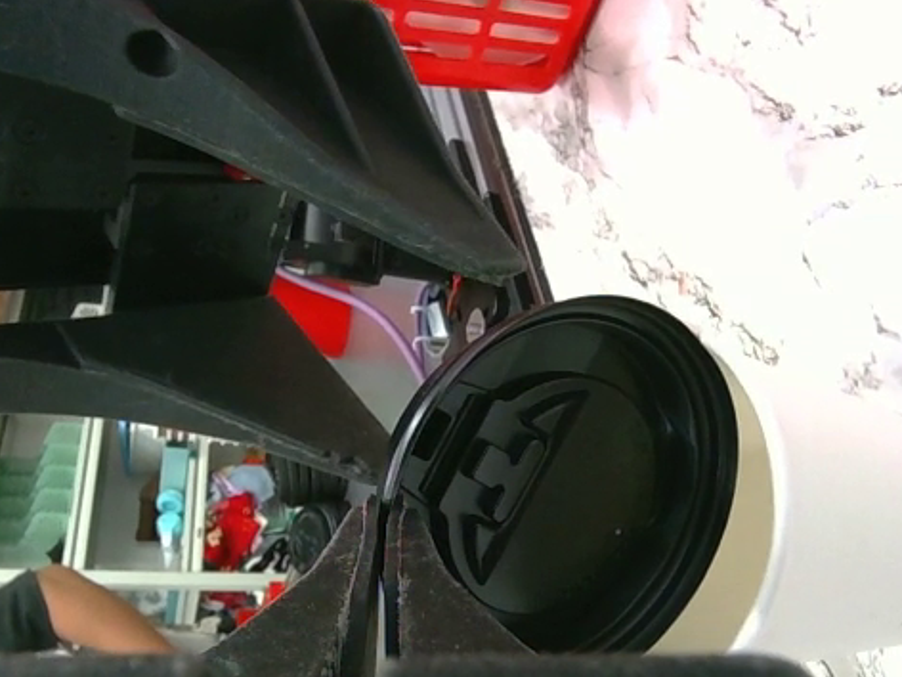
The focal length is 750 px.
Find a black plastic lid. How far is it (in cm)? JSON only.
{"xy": [564, 456], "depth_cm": 16.9}
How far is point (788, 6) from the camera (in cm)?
29.0
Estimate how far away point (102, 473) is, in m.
2.33
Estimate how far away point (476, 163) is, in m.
0.59
